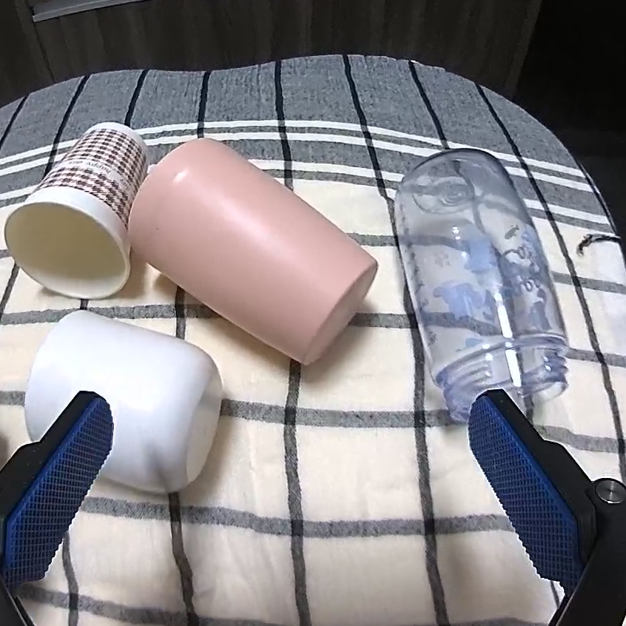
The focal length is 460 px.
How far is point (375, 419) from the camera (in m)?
0.21
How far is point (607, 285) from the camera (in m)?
0.24
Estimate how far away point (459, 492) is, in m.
0.18
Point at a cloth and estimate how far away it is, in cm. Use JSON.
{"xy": [342, 565], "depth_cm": 16.5}
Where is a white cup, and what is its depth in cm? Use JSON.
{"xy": [162, 385], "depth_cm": 15.3}
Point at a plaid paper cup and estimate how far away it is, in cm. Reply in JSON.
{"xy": [67, 234], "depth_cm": 21.1}
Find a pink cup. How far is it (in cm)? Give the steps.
Pixel: (211, 221)
Endpoints: (208, 305), (289, 190)
Apparent size = √((289 − 208)² + (305 − 190)²) = 141 px
True size ≈ 6.4 cm
Distance from the camera = focal length × true size / apparent size = 460 × 6.4 / 141 = 20.9 cm
